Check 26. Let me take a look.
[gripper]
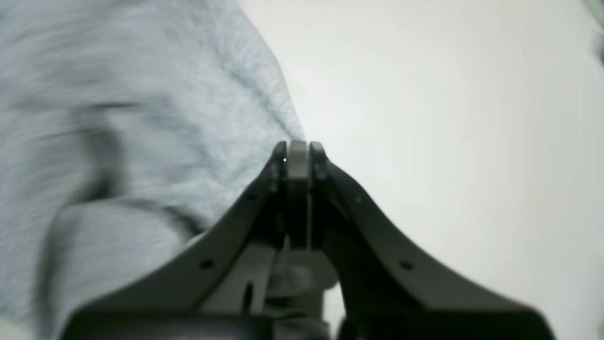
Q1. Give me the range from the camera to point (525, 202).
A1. 309 mm

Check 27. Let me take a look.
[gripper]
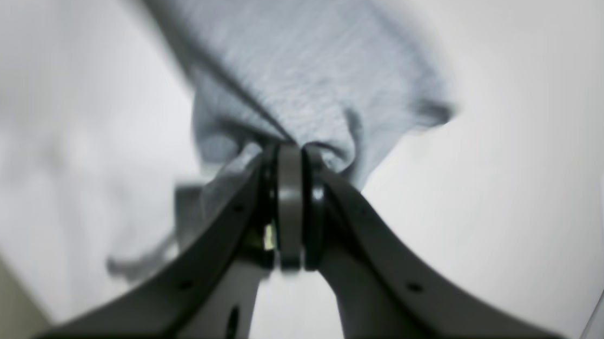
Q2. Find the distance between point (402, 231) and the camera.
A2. 311 mm

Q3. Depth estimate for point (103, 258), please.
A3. 240 mm

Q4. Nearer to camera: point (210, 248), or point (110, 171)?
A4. point (210, 248)

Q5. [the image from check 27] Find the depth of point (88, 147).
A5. 221 mm

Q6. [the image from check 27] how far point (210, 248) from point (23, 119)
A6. 229 mm

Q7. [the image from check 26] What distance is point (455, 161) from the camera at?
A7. 287 mm

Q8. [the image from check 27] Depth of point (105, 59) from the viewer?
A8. 212 mm

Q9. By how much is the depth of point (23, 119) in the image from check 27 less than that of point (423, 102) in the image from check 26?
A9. 74 mm

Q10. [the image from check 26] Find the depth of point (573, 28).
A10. 326 mm

